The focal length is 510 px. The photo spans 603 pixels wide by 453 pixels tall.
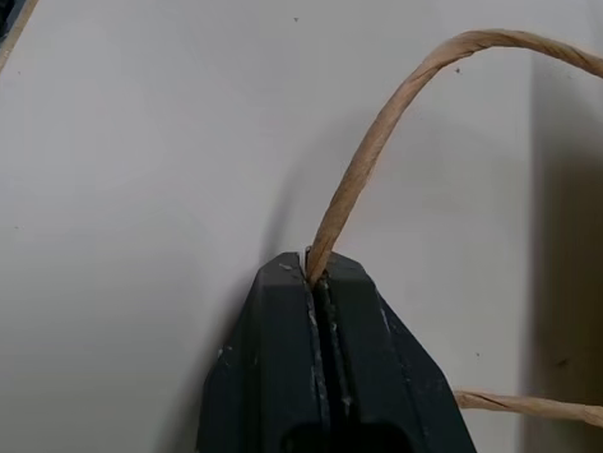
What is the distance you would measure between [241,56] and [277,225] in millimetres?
41

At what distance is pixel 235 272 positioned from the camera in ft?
0.323

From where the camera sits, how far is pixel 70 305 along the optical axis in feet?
0.267

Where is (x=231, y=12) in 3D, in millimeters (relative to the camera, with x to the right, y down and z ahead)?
(-17, -51, 118)

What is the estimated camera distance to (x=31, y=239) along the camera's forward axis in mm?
81

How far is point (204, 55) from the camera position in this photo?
0.110 metres

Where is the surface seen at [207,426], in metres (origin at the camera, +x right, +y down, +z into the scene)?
(-0.011, 0.024, 0.060)

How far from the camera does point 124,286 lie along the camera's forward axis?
86 millimetres

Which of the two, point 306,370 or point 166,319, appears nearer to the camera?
point 306,370

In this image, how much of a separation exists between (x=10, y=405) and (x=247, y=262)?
0.048m

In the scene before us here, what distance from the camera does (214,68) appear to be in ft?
0.362

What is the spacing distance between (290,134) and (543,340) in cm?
8.4

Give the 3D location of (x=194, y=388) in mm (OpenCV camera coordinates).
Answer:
(-19, 29, 88)

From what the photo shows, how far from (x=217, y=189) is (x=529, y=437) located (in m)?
0.091

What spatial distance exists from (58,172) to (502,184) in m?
0.116

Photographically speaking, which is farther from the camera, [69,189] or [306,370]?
[69,189]

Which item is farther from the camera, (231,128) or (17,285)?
(231,128)

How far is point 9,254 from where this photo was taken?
0.078 metres

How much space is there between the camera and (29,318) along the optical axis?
7.8 centimetres

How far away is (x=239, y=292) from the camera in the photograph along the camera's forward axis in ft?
0.321
